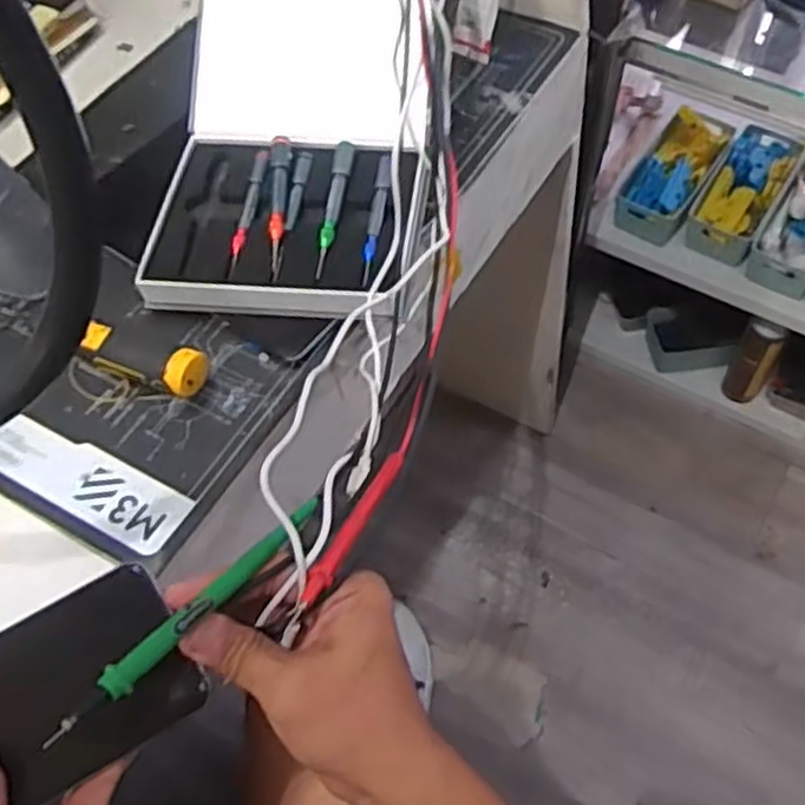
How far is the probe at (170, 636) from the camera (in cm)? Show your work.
Edge pixels: (41, 750), (315, 498)
Real size: about 16.2 cm
Size in the image = sqrt((315 - 41)^2 + (750 - 498)^2) = 372 px
Focal length: about 800 px
Distance from the camera = focal length * real size / size in the image = 800 * 16.2 / 372 = 34.8 cm
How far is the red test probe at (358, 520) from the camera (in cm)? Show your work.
Edge pixels: (404, 456), (303, 604)
Real size: about 8.9 cm
Size in the image = sqrt((404 - 303)^2 + (604 - 456)^2) = 179 px
Distance from the camera = focal length * real size / size in the image = 800 * 8.9 / 179 = 39.8 cm
